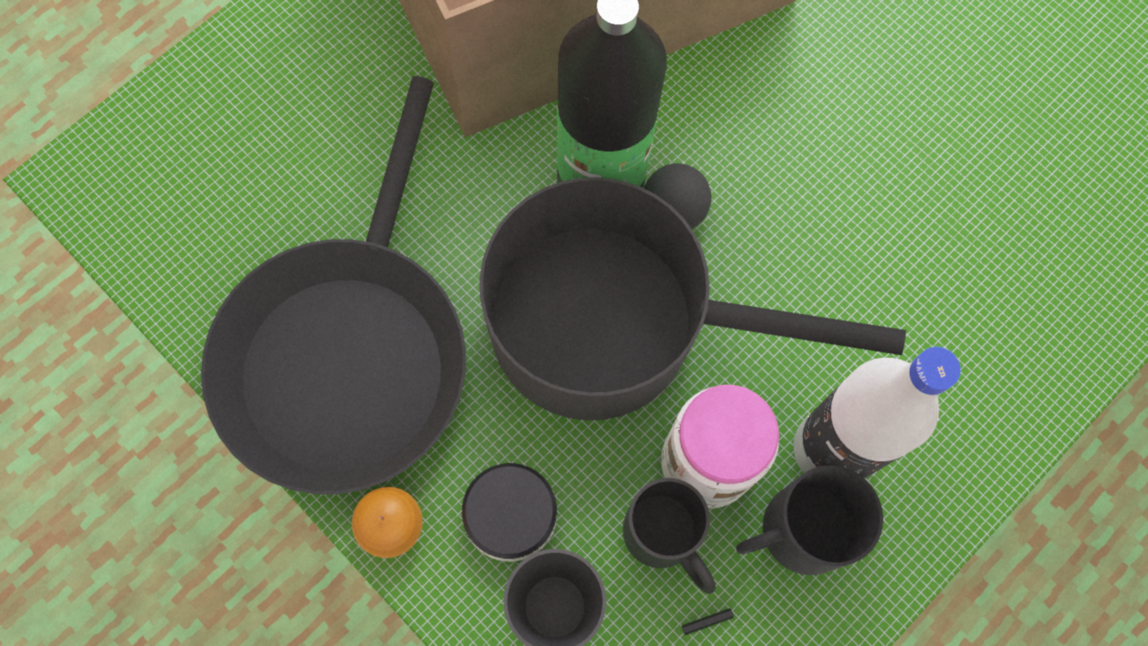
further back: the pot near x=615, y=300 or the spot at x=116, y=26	spot at x=116, y=26
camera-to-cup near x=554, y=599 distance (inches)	39.9
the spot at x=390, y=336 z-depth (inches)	42.6
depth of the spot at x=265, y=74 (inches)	45.8
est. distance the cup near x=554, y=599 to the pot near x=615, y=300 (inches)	11.3
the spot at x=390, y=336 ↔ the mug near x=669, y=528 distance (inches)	12.5
